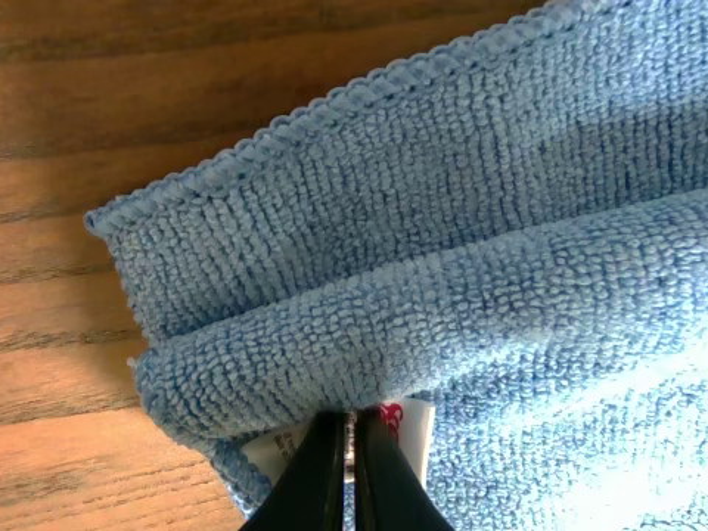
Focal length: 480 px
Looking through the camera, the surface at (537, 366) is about 8 cm away.
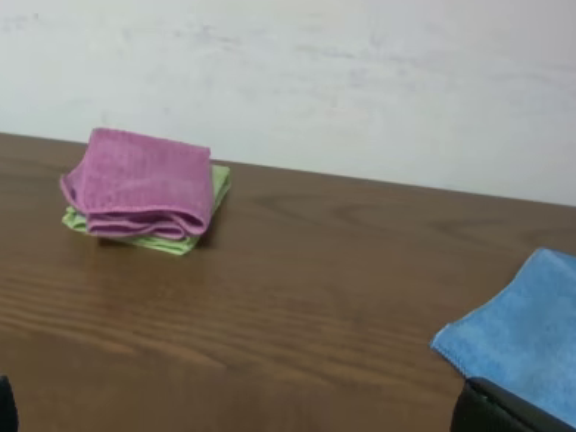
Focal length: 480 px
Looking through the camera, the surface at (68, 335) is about 32 cm away.
